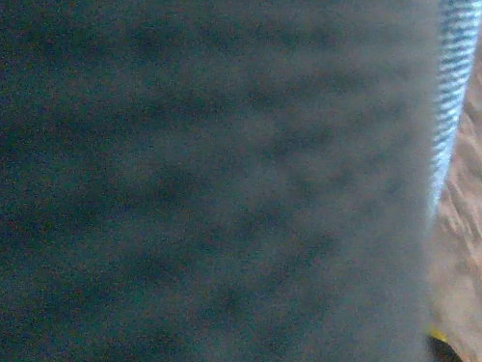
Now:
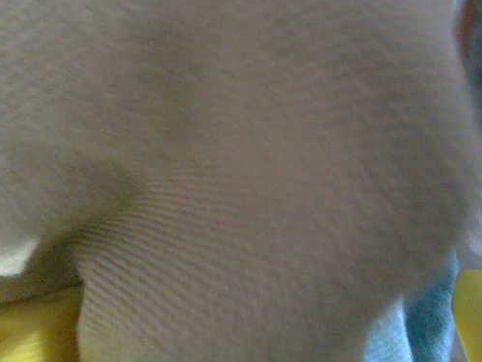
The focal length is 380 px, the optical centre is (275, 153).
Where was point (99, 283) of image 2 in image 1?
moved
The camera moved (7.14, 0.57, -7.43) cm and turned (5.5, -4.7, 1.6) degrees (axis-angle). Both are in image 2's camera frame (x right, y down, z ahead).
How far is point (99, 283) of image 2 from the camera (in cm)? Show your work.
In image 1: it moved, so can't triangulate
Depth: about 6.4 cm
